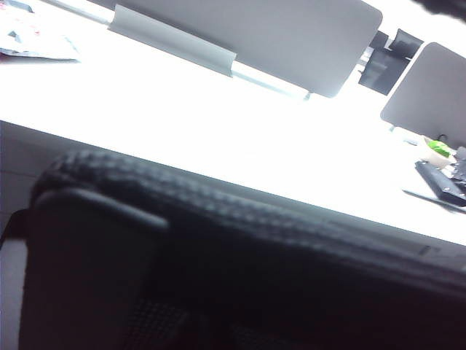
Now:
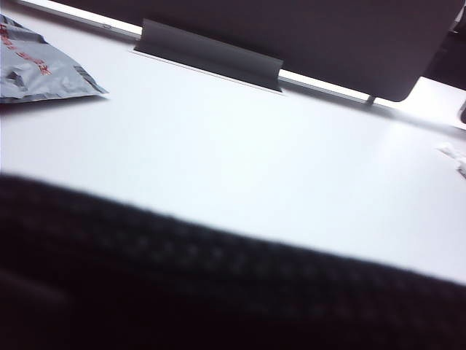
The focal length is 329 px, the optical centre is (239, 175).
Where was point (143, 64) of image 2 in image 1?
[115, 41]
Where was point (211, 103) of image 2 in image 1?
[173, 78]
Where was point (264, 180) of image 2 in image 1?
[213, 134]
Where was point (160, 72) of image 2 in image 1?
[130, 50]
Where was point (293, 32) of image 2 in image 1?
[245, 29]
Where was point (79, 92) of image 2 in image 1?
[64, 54]
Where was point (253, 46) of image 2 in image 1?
[211, 38]
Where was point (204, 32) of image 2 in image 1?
[169, 21]
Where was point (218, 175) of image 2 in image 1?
[178, 126]
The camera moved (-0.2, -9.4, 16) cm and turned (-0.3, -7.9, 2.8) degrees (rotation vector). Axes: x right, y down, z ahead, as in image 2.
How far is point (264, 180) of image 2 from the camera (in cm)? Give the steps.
In image 1: (213, 134)
Lens distortion: small
With the camera's turn undone = (213, 134) rotated by (0.3, 7.9, -2.8) degrees = (256, 133)
Disparity in y = 133 − 180 = -47 px
Pixels from centre = 133 − 175 = -42 px
Depth = (focal length × move down − pixels from centre × move ahead) ÷ disparity = (329 × (-9.4) − (-42) × 16) ÷ (-47) = (-3092.6 − (-672)) ÷ (-47) = -2420.6 ÷ (-47) = 51.5 cm
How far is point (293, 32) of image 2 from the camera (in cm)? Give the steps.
In image 1: (245, 29)
Lens distortion: small
With the camera's turn undone = (245, 29) rotated by (0.3, 7.9, -2.8) degrees = (284, 24)
Disparity in x = 284 − 293 = -9 px, too small to triangulate
Estimated depth ≈ 90.6 cm
